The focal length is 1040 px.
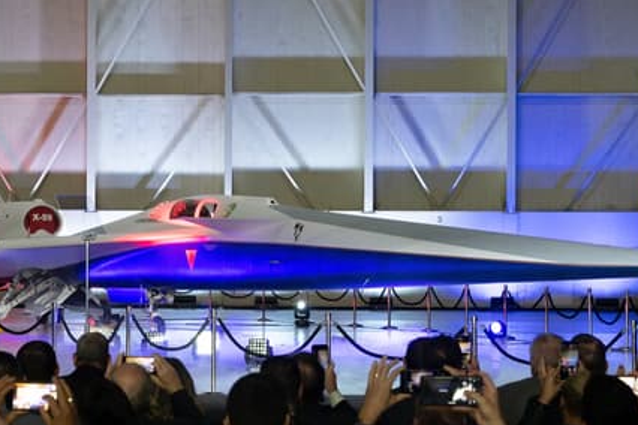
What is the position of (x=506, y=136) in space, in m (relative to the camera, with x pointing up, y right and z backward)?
(1.69, 4.20, -23.39)

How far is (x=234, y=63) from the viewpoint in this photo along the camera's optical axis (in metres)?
23.8

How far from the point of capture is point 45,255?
1502cm

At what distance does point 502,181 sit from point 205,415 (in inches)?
721

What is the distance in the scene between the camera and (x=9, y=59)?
949 inches

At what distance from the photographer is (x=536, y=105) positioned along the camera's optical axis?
77.5ft

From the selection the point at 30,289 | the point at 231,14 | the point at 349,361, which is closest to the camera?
the point at 349,361

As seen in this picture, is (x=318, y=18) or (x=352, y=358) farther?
(x=318, y=18)

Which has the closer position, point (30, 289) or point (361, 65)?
point (30, 289)

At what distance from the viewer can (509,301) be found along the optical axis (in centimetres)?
2354

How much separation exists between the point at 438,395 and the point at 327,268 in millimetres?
9574

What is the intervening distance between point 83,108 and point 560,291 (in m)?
11.7

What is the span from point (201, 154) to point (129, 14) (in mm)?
3587

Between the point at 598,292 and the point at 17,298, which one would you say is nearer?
the point at 17,298

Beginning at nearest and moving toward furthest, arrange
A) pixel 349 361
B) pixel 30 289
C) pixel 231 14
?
pixel 349 361 < pixel 30 289 < pixel 231 14

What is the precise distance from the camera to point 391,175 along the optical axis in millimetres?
23822

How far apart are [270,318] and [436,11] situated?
812 cm

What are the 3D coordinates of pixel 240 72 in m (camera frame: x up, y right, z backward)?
(3.19, -1.80, -23.84)

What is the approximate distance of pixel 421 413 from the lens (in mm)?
4517

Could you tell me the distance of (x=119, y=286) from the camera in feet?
53.1

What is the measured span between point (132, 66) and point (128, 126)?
1.38m

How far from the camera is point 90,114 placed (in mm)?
23484

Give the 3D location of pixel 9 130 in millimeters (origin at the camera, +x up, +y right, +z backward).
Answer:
(1882, -7140, -23991)
